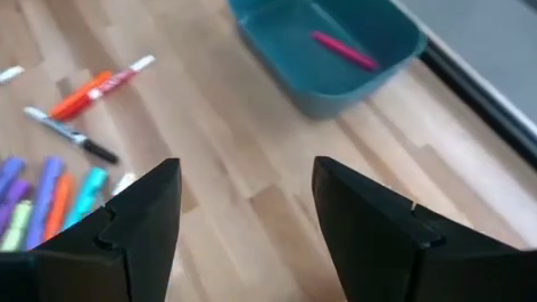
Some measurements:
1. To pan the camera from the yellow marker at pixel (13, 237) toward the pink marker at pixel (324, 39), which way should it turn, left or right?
Right.
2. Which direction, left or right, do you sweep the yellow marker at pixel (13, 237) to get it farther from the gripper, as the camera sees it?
Left.
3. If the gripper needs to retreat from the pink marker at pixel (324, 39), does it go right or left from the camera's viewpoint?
Left.
